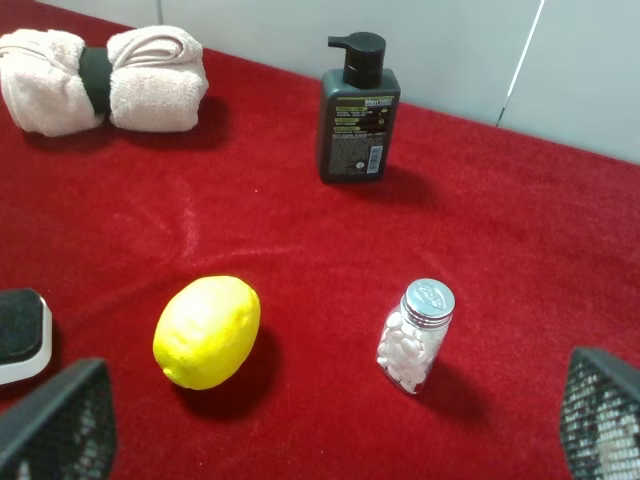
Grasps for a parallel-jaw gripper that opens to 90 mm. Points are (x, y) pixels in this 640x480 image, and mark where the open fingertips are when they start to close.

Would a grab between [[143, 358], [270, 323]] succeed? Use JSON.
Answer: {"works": true}

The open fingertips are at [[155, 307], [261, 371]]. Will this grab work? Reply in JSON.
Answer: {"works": true}

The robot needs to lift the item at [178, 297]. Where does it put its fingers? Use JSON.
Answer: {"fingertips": [[156, 316], [262, 356]]}

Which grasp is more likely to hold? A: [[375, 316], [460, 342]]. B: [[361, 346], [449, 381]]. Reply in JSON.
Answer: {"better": "A", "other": "slips"}

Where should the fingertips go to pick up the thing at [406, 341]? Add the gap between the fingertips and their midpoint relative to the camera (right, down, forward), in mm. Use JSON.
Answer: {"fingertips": [[375, 313], [459, 344]], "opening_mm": 57, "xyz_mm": [61, 56, 395]}

